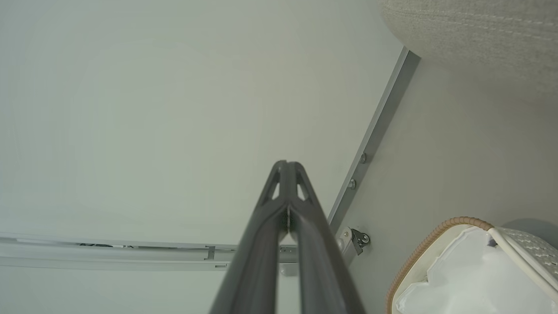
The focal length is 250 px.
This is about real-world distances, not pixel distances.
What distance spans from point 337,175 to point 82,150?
2.354 ft

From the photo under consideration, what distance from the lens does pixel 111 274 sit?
0.69m

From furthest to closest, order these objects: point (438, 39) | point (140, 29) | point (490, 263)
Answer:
point (140, 29) > point (490, 263) > point (438, 39)

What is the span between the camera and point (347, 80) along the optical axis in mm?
620

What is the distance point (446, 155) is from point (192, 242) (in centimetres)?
80.5

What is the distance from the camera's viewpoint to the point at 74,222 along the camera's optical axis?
72.9 centimetres

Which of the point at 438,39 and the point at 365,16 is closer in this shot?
the point at 438,39

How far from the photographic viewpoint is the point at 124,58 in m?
0.52

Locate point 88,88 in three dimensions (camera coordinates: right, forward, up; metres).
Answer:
(-0.430, 0.533, 0.154)

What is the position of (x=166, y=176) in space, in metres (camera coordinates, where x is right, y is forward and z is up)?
(-0.321, 0.694, -0.057)

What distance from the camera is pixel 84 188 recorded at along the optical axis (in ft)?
2.19

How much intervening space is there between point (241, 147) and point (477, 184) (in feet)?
1.79

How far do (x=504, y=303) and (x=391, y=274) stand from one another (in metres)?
0.32

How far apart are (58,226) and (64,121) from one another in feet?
1.23

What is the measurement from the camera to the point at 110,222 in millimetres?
751

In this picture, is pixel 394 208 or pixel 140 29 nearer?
pixel 140 29

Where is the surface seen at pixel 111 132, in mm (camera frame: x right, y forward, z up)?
(-417, 597, 61)

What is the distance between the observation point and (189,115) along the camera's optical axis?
2.004ft

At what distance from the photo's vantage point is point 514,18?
14.3 centimetres

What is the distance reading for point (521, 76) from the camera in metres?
0.17

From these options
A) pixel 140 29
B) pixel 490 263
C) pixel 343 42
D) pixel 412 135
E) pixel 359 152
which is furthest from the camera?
pixel 359 152

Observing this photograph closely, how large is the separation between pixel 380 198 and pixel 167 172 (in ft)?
2.07

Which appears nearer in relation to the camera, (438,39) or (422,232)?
(438,39)
